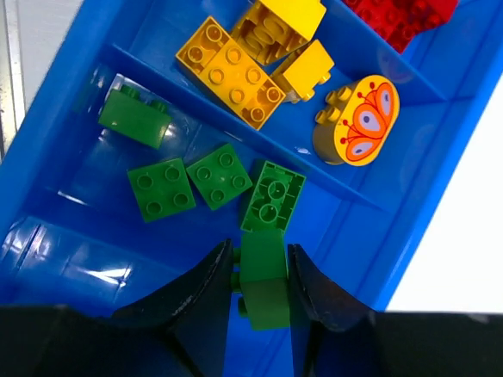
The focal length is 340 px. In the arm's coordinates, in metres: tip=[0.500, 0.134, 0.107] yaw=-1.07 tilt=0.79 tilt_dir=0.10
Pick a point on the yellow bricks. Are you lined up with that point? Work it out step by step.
Yellow bricks: at (228, 64)
Spot straight below the gripper: (261, 248)
Offset right in the image ≈ 0.003 m
Offset up in the image ≈ 0.092 m
Image right, in the arm's axes = (cos(yaw), sin(yaw)) = (cos(-1.07), sin(-1.07)) = (0.480, -0.877)
Image up, in the arm's axes = (-sin(yaw), cos(yaw)) = (0.877, 0.480)
Move = offset right · image right + offset up · image up = 0.003 · (0.480, -0.877) + 0.092 · (0.877, 0.480) = (0.082, 0.042) m
Target = tip + move = (0.500, 0.134) + (0.082, 0.042) = (0.582, 0.176) m
Length of the move = √(0.082² + 0.042²) = 0.092 m
Lined up (within 0.02 m)? 0.092 ≥ 0.02, so no
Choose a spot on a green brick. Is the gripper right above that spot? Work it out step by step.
Green brick: at (263, 284)
Spot straight below the gripper: (261, 248)
Offset right in the image ≈ -0.006 m
Offset up in the image ≈ -0.008 m
Image right, in the arm's axes = (cos(yaw), sin(yaw)) = (cos(-1.07), sin(-1.07)) = (0.480, -0.877)
Image up, in the arm's axes = (-sin(yaw), cos(yaw)) = (0.877, 0.480)
Move = offset right · image right + offset up · image up = -0.006 · (0.480, -0.877) + (-0.008) · (0.877, 0.480) = (-0.010, 0.001) m
Target = tip + move = (0.500, 0.134) + (-0.010, 0.001) = (0.490, 0.135) m
Length of the move = √((-0.010)² + 0.001²) = 0.010 m
Lined up (within 0.02 m)? 0.010 < 0.02, so yes
